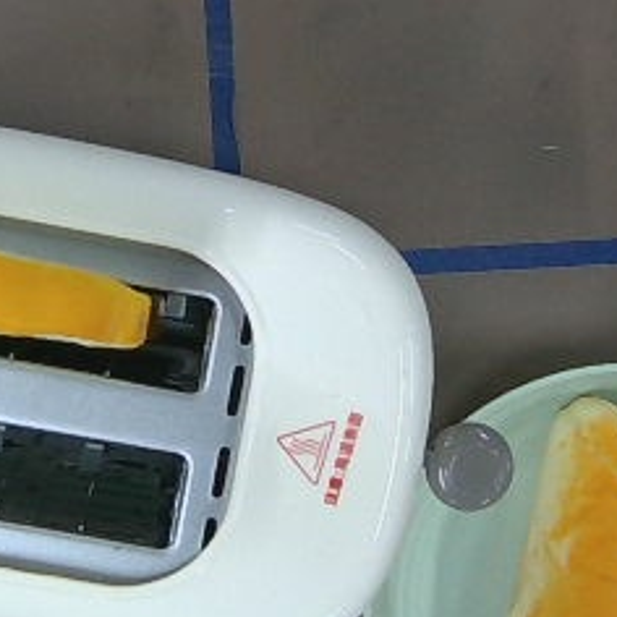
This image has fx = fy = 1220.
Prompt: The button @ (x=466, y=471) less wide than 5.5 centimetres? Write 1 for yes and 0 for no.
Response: 1

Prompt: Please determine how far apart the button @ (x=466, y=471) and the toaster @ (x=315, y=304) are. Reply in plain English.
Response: It comes to 6.7 centimetres.

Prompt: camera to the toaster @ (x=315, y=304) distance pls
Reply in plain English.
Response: About 31.3 centimetres.

